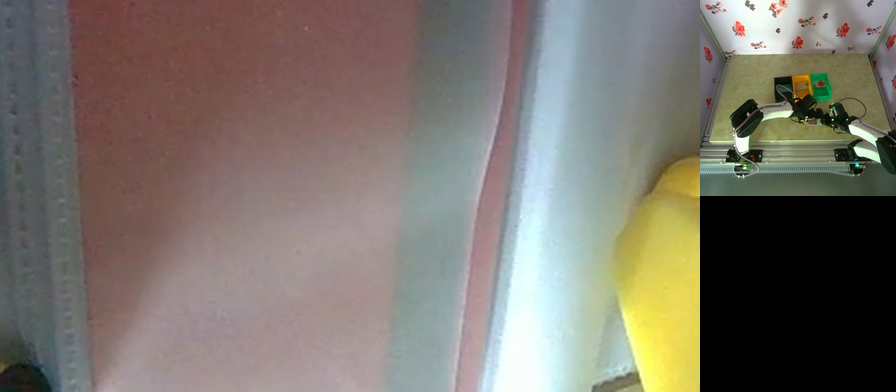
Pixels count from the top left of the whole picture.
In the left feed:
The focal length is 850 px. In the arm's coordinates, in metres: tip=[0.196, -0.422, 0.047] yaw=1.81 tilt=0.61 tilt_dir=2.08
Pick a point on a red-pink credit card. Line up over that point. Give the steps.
Red-pink credit card: at (258, 226)
Going straight down, the gripper lands at: (373, 275)
Gap right in the image ≈ -0.016 m
Gap up in the image ≈ 0.012 m
Image right, in the arm's axes = (cos(yaw), sin(yaw)) = (cos(1.81), sin(1.81)) = (-0.237, 0.972)
Image up, in the arm's axes = (-sin(yaw), cos(yaw)) = (-0.972, -0.237)
Move = gap right × image right + gap up × image up = -0.016 × (-0.237, 0.972) + 0.012 × (-0.972, -0.237) = (-0.008, -0.018) m
Target = tip + move = (0.196, -0.422) + (-0.008, -0.018) = (0.188, -0.440) m
Distance to move = √((-0.008)² + (-0.018)²) = 0.01970 m
Lined up to begin with (within 0.02 m)? 0.01970 < 0.02, so yes
